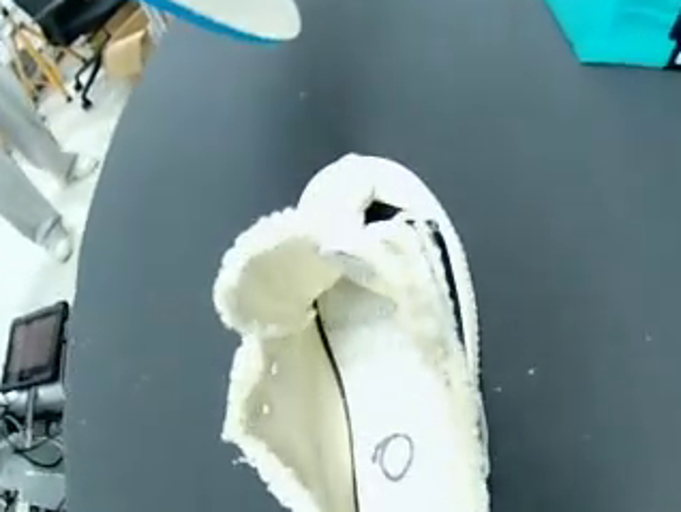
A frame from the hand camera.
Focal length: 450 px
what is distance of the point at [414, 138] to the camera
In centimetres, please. 32.5
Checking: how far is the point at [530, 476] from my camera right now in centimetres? 19.9
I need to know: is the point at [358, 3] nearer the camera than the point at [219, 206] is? no
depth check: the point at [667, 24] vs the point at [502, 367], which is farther point at [667, 24]
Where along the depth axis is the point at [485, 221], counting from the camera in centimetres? 27.7
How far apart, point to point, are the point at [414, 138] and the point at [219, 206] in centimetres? 15.4
